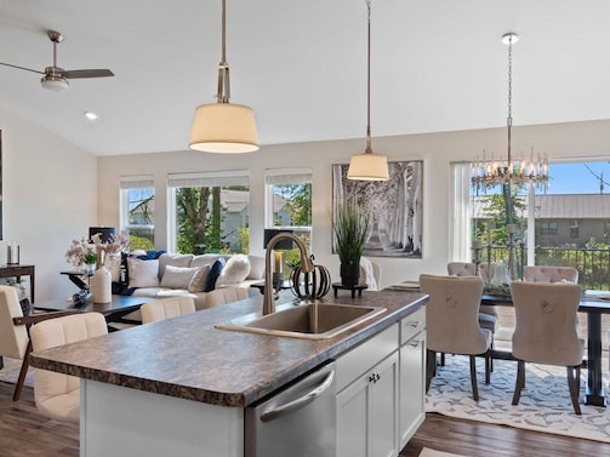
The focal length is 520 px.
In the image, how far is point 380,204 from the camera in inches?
252

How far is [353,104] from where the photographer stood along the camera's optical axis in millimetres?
5735

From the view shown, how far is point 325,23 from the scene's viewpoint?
170 inches

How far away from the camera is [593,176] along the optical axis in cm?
555

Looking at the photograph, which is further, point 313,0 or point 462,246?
point 462,246

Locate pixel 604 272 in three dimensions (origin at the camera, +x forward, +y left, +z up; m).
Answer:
(5.51, -3.11, -0.46)

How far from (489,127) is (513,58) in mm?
1382

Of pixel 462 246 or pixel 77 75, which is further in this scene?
pixel 462 246

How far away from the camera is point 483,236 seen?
6.01 meters

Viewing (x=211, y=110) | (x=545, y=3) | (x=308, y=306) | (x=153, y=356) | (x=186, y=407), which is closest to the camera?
(x=186, y=407)

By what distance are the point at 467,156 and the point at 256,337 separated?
4.71 meters

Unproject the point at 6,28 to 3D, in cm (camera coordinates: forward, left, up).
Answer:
(491, 290, 195)

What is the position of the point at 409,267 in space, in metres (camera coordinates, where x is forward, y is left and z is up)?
(6.31, -1.26, -0.47)

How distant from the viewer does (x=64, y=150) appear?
307 inches

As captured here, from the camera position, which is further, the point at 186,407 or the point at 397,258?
the point at 397,258

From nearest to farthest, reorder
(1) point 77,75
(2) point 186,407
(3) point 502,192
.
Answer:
(2) point 186,407 < (1) point 77,75 < (3) point 502,192

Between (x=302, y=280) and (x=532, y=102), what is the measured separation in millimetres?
3797

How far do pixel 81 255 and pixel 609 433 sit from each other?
461 centimetres

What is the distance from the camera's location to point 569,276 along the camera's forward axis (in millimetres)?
4855

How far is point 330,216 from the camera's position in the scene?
6.73 m

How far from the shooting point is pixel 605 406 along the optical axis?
379 cm

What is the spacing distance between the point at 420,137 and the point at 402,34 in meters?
2.04

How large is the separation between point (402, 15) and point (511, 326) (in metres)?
3.43
